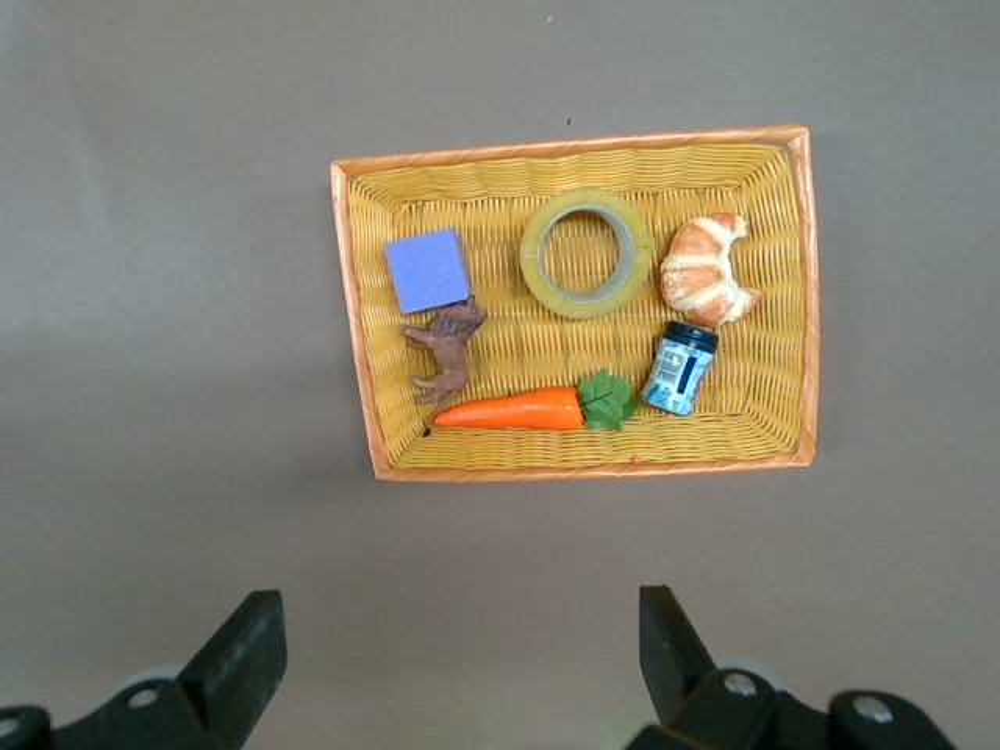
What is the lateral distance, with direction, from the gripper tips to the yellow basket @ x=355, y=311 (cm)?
From here, 11.2 centimeters to the left.

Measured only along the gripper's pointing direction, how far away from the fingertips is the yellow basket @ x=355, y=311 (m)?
I'd say 0.366 meters.

